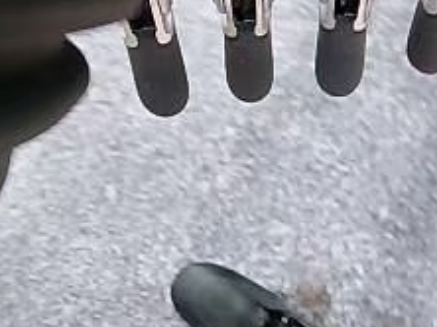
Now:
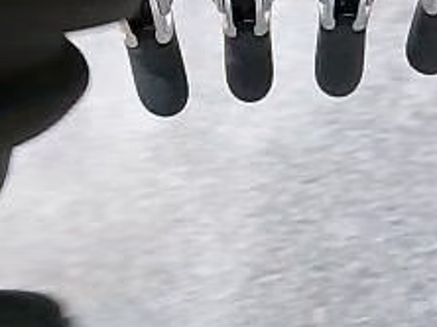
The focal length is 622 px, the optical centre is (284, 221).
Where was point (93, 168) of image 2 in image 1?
out of view
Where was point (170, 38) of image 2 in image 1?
on the gripper
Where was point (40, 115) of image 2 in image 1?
on the gripper
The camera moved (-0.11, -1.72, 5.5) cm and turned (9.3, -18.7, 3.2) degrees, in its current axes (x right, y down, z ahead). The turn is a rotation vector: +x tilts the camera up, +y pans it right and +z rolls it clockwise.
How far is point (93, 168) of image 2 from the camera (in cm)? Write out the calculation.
In image 1: out of view, so can't triangulate
Estimated depth ≈ 75.6 cm
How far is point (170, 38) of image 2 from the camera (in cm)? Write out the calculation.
In image 1: it moves with the camera, so can't triangulate
Estimated depth ≈ 15.7 cm
